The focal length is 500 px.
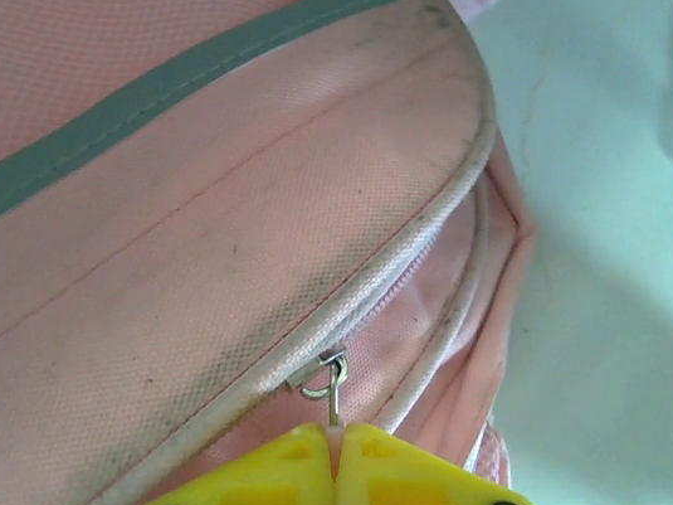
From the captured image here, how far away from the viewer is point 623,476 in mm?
251

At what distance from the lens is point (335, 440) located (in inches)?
3.29

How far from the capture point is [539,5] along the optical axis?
332 millimetres

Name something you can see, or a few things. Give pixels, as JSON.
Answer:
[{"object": "student bag", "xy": [177, 219]}, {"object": "metal slider ring", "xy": [330, 383]}]

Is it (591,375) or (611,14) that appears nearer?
(591,375)

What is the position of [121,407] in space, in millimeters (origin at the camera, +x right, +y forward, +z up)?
(-40, 89, -29)

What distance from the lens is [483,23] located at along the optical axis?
311mm

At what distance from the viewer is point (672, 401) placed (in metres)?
0.28

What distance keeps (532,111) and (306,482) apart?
29.0 centimetres

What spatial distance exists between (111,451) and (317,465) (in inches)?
1.56

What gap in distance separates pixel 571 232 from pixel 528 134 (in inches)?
2.49

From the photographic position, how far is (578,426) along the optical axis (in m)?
0.25

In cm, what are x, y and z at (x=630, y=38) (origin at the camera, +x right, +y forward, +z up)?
(20.7, 35.3, 15.0)

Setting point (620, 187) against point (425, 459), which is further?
point (620, 187)

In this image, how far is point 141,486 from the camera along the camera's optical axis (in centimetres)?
8.6

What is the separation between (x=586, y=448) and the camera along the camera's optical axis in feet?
0.82

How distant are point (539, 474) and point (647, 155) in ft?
0.71

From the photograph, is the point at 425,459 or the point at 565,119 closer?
the point at 425,459
